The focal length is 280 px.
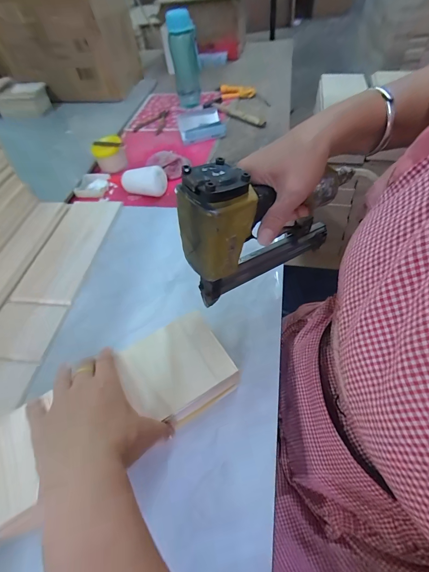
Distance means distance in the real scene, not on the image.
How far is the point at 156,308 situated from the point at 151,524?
0.876 ft

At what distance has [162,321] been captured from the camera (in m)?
0.441

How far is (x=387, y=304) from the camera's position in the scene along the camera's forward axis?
0.176m

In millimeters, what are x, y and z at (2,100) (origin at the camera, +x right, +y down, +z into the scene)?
(-728, -639, 966)

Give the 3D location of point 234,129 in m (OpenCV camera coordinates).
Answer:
(0.058, -0.451, 0.812)

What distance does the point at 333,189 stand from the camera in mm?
318

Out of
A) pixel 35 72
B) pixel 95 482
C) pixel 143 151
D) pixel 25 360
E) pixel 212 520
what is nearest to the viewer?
pixel 95 482

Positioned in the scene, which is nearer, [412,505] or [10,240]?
[412,505]

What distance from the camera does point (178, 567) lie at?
0.265 meters

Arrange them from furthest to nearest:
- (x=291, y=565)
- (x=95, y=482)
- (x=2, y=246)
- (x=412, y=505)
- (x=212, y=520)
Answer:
1. (x=2, y=246)
2. (x=291, y=565)
3. (x=212, y=520)
4. (x=95, y=482)
5. (x=412, y=505)

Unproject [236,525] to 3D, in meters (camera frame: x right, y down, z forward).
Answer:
(0.023, 0.244, 0.287)

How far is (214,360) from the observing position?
0.327 metres

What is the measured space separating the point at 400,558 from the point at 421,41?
7.841 feet

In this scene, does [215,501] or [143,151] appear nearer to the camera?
[215,501]

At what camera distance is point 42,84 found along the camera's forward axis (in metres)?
0.993

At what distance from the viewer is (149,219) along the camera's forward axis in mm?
599

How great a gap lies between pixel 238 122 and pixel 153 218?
467 mm

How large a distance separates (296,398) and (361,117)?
33.6 centimetres

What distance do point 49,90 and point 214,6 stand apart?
27.16 inches

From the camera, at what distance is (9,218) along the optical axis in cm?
54.5

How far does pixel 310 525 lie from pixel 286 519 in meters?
0.034

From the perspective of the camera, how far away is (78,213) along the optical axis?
611 mm
